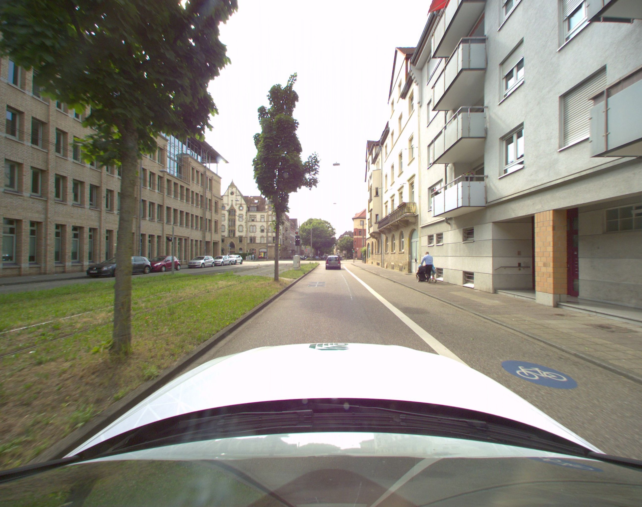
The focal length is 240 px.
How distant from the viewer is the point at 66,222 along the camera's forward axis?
17829mm

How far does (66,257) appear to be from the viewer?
17862 millimetres

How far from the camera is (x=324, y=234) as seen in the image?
79.9 metres

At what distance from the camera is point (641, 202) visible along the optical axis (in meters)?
4.97

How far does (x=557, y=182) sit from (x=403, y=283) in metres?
7.79

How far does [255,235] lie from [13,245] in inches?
2528

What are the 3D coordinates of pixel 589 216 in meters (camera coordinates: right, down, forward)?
(7.93, -1.05, 7.21)

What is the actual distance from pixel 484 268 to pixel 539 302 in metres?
2.82

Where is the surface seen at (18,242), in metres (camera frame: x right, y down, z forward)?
(-19.55, -0.58, 15.29)

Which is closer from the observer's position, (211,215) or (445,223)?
(445,223)

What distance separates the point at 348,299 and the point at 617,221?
7783 millimetres

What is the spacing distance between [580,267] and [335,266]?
67.2 feet

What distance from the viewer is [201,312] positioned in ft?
20.3

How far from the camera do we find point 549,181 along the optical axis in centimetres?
698

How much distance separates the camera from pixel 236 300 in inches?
307

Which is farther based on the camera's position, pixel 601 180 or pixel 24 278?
pixel 24 278

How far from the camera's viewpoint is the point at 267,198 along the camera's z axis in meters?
12.9

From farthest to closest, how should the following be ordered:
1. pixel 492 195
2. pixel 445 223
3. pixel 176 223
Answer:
pixel 176 223 > pixel 445 223 > pixel 492 195

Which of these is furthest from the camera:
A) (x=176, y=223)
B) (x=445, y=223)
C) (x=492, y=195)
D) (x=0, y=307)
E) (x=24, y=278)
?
(x=176, y=223)

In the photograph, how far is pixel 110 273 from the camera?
16266 mm

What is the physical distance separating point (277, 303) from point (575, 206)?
8.98 meters

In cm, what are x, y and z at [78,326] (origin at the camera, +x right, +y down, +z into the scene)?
(-517, 153, 502)

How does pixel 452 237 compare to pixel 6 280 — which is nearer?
pixel 452 237
